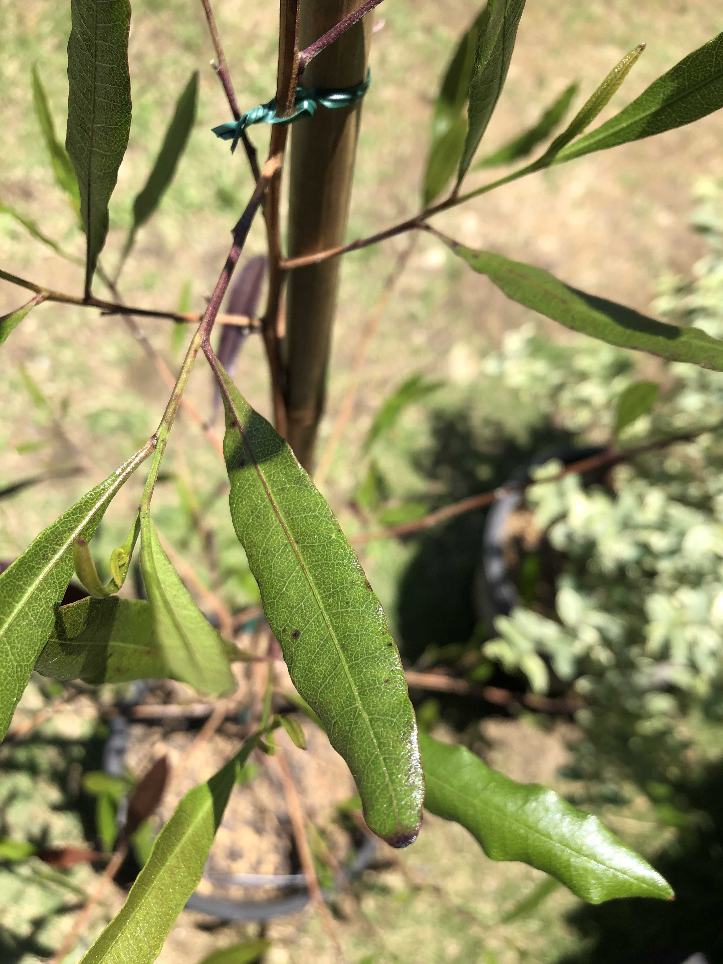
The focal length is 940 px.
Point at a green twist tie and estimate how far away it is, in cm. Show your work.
Location: (301, 109)
Edge pixels: (214, 132), (370, 82)
Span in pixels = √((370 − 214)² + (132 − 82)²) = 164 px
Physical span ≈ 3.2 cm
Depth = focal length × physical span / span in pixels = 940 × 3.2 / 164 = 18.3 cm
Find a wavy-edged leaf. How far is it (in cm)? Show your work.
Location: (326, 617)
Edge pixels: (214, 363), (414, 837)
Span in pixels = √((414 − 214)² + (837 − 363)²) = 514 px
Physical span ≈ 9.1 cm
Depth = focal length × physical span / span in pixels = 940 × 9.1 / 514 = 16.6 cm
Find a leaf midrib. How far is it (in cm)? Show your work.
Location: (318, 601)
Edge pixels: (222, 382), (399, 825)
Span in pixels = √((399 − 222)² + (825 − 382)²) = 477 px
Physical span ≈ 8.6 cm
Depth = focal length × physical span / span in pixels = 940 × 8.6 / 477 = 16.9 cm
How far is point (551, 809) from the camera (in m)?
0.192
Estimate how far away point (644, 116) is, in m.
0.185
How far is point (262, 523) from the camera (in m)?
0.171
